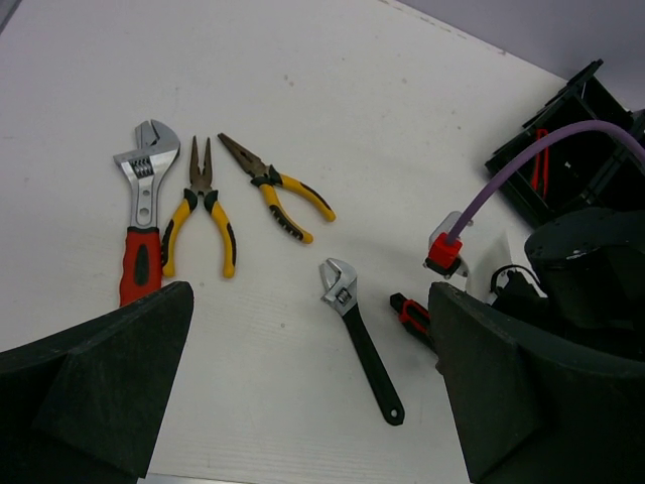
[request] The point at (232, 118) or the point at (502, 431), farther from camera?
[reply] The point at (232, 118).
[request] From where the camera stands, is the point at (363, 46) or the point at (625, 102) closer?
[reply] The nearer one is the point at (363, 46).
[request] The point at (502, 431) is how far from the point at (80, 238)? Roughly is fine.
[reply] 16 inches
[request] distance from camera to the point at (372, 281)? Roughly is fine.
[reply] 18 inches, roughly.
